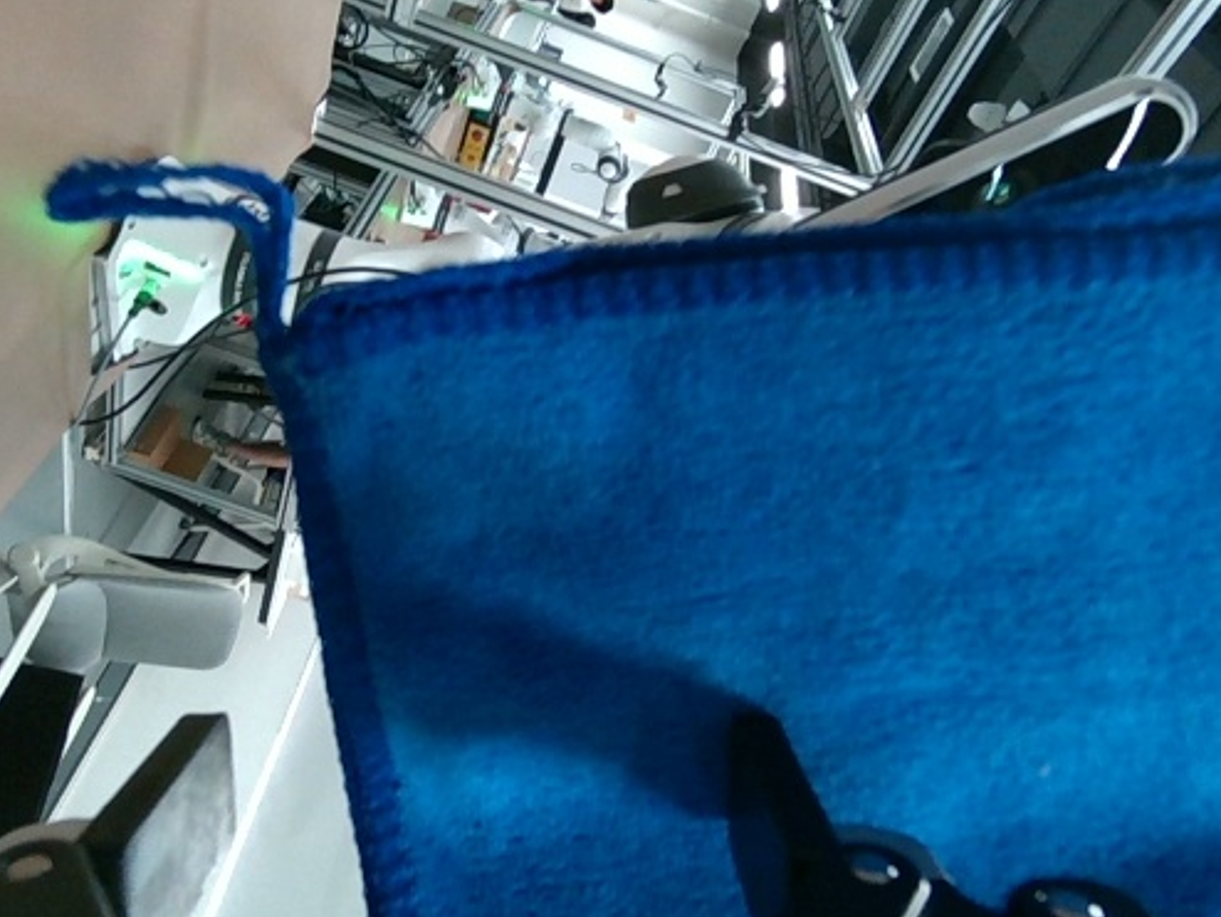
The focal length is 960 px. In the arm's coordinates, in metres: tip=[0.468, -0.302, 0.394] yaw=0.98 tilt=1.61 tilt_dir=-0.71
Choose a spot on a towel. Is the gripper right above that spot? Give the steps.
Towel: at (806, 510)
Spot straight below the gripper: left of the image
Offset right in the image ≈ 0.067 m
Offset up in the image ≈ 0.016 m
Image right, in the arm's axes = (cos(yaw), sin(yaw)) = (cos(0.98), sin(0.98)) = (0.557, 0.830)
Image up, in the arm's axes = (-sin(yaw), cos(yaw)) = (-0.830, 0.557)
Move = offset right × image right + offset up × image up = 0.067 × (0.557, 0.830) + 0.016 × (-0.830, 0.557) = (0.024, 0.065) m
New position = tip + move = (0.468, -0.302) + (0.024, 0.065) = (0.492, -0.237) m
Length of the move = √(0.024² + 0.065²) = 0.069 m
Lined up (within 0.02 m)? 0.069 ≥ 0.02, so no
